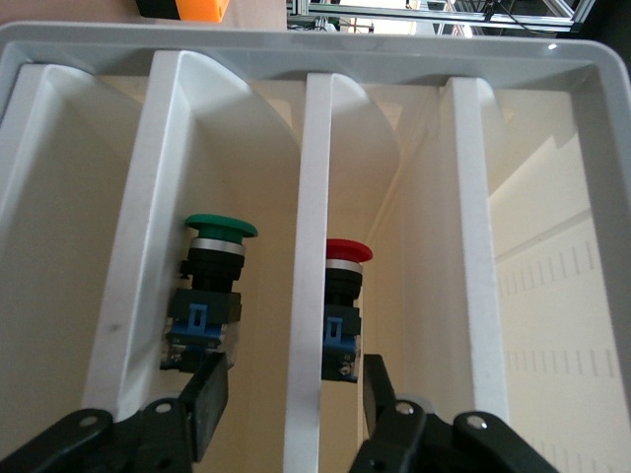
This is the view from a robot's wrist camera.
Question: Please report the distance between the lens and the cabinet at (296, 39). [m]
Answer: Roughly 0.17 metres from the viewpoint.

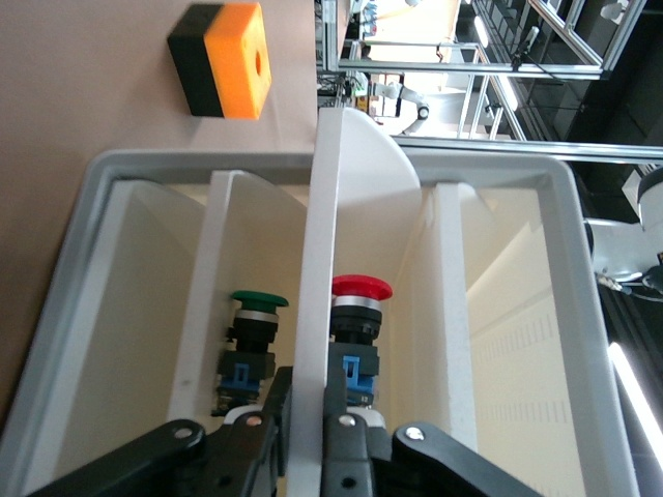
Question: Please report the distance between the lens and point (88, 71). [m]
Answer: Roughly 0.24 metres from the viewpoint.

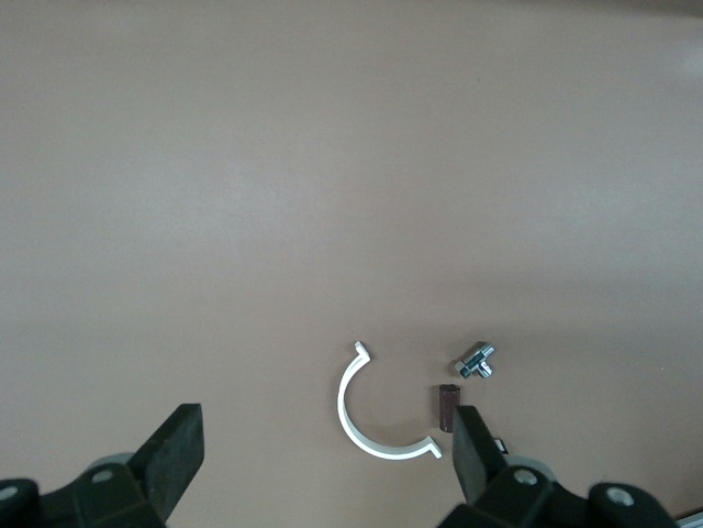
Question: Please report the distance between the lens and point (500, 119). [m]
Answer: Roughly 0.59 metres from the viewpoint.

